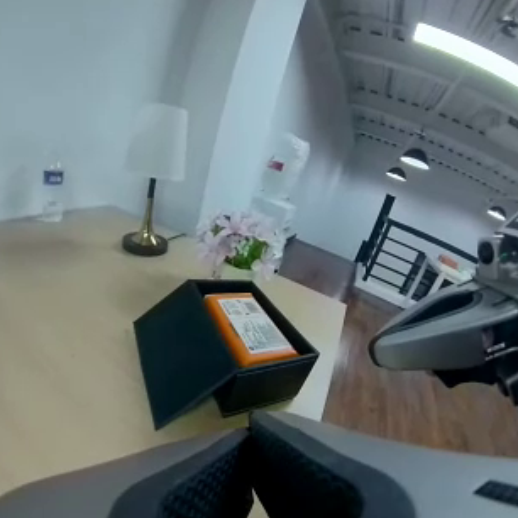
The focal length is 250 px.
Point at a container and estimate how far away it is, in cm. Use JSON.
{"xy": [271, 380], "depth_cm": 30.3}
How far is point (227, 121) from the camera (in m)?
1.036
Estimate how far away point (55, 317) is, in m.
0.361
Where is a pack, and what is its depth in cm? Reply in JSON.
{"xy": [251, 327], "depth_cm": 35.3}
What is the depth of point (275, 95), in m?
1.259
